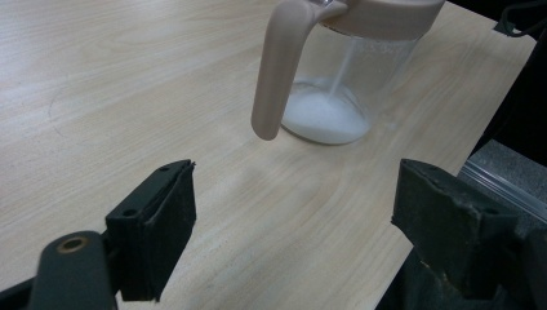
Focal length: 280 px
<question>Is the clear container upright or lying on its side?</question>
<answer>Upright</answer>
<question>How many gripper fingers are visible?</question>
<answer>Two fingers</answer>
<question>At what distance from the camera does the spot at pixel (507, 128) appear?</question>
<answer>0.954 m</answer>
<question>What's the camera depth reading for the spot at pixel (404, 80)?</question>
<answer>0.255 m</answer>
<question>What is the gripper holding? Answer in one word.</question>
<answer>Nothing</answer>
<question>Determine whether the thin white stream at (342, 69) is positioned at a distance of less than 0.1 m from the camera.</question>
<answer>no</answer>
